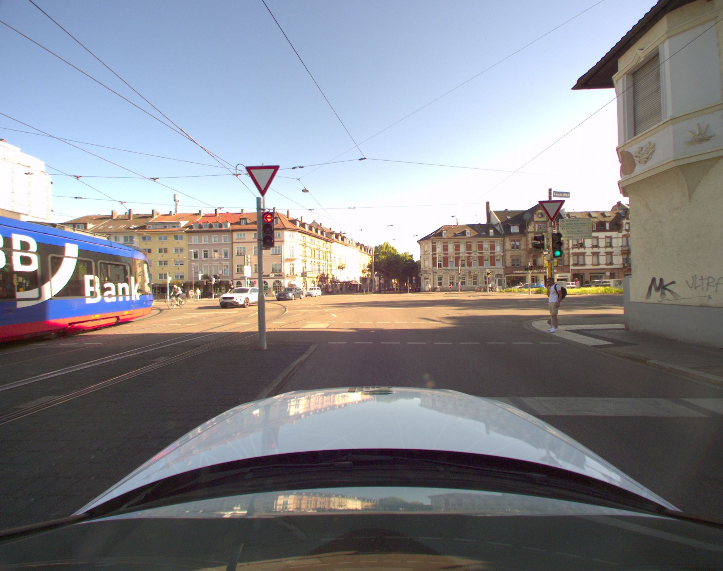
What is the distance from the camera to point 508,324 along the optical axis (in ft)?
33.2

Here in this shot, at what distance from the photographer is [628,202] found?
7.47m

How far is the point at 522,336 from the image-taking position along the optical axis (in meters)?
7.86

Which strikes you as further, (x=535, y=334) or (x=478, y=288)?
(x=478, y=288)

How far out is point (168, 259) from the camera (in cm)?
5833

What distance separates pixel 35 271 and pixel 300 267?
5380cm

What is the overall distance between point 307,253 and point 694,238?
61589 millimetres

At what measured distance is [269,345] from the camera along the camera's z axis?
663 cm

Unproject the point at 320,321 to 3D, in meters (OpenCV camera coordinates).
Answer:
(-1.88, 1.50, 11.00)

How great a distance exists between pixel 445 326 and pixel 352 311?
6495 mm

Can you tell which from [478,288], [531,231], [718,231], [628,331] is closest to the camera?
[718,231]

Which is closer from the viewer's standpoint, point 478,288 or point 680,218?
point 680,218

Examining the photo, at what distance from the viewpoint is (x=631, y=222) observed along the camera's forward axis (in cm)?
749

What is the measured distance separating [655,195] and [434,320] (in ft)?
24.0

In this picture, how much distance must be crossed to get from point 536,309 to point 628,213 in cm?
877

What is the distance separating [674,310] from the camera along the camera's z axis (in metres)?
6.43

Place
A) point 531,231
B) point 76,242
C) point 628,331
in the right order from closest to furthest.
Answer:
point 628,331, point 76,242, point 531,231

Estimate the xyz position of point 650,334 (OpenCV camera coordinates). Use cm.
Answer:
(735, 130, 701)

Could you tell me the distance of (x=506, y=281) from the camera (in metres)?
57.1

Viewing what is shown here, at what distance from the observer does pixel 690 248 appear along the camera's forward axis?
20.1 feet

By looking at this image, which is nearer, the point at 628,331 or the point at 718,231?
the point at 718,231

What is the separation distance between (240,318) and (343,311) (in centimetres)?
514

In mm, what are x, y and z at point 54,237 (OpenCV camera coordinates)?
(-9028, -1314, 7821)
